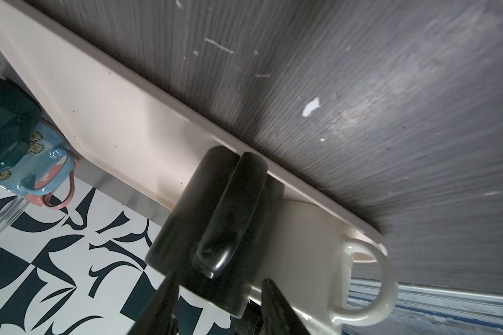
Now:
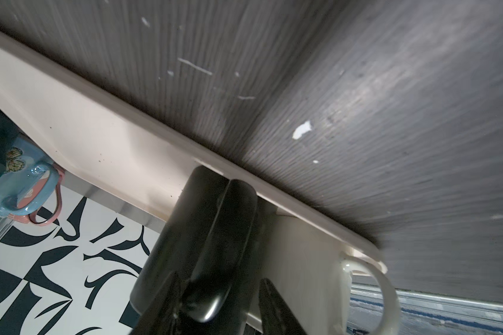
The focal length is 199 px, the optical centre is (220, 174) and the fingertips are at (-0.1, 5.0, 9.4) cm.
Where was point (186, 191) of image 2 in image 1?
[197, 173]
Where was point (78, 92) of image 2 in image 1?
[109, 69]
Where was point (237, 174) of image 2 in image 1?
[250, 150]
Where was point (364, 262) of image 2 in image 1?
[365, 243]
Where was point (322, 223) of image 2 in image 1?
[326, 203]
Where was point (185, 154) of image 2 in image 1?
[202, 131]
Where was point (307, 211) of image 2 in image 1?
[312, 192]
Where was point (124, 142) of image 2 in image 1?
[142, 125]
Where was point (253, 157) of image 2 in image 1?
[264, 137]
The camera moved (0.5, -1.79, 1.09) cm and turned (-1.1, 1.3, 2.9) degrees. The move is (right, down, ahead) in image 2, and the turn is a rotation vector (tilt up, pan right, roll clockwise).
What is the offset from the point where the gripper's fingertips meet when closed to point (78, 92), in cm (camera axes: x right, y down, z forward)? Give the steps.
In image 1: (109, 69)
Lens distortion: small, but non-square pixels can throw off triangulation
Estimated depth ≈ 11.9 cm
Right of the camera ≈ -8.5 cm
Down from the camera ≈ -4.6 cm
From the fingertips = (right, down, depth) - fingertips = (-8.5, -4.6, 11.9) - (-0.1, 5.0, 9.4) = (-8.4, -9.6, 2.5) cm
Would the fingertips close on that exact spot? no
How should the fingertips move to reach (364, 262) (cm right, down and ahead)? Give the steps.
In image 1: (365, 243)
Lens distortion: small
With the camera's turn undone = (365, 243) rotated by (1.1, -1.3, -2.9) degrees = (360, 231)
Parallax in y = 231 - 262 = -31 px
Pixels from centre = 231 - 174 = 57 px
Depth = (focal length · move down - pixels from centre · move ahead) / parallax = (199 · (-1.79) - 57 · 1.09) / (-31) = (-356.21 - 62.13) / (-31) = -418.34 / (-31) = 13.5 cm
Right of the camera ≈ 9.8 cm
Down from the camera ≈ 5.6 cm
From the fingertips = (right, down, depth) - fingertips = (9.8, 5.6, 13.5) - (-0.1, 5.0, 9.4) = (9.9, 0.6, 4.1) cm
Would the fingertips close on that exact spot? no
